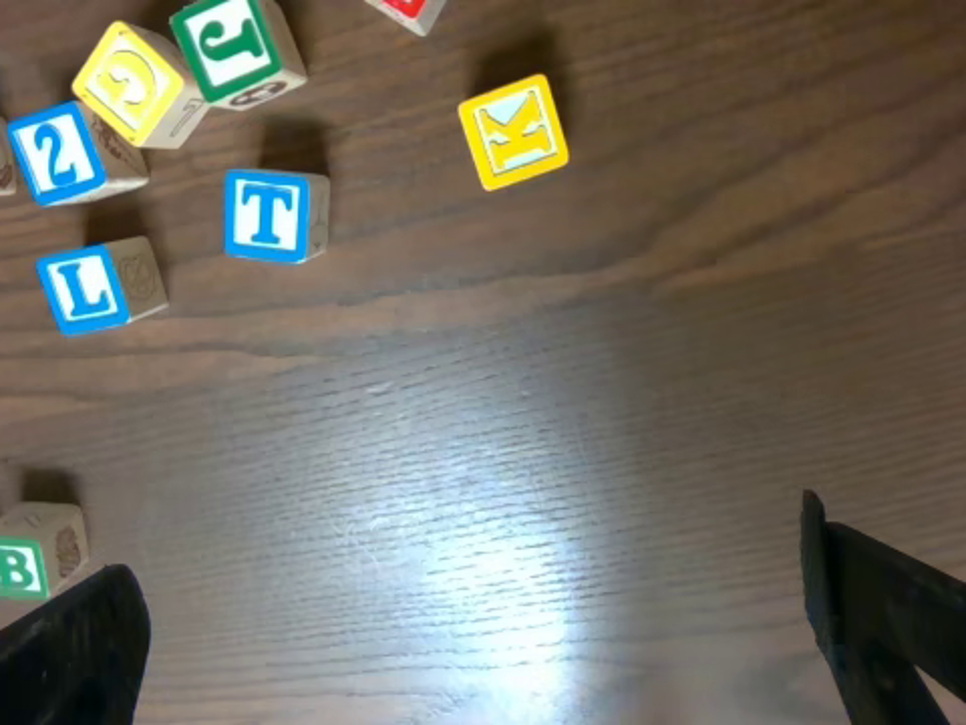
Please work out how wide the yellow block @ (129, 83) is. In mm, please.
31mm
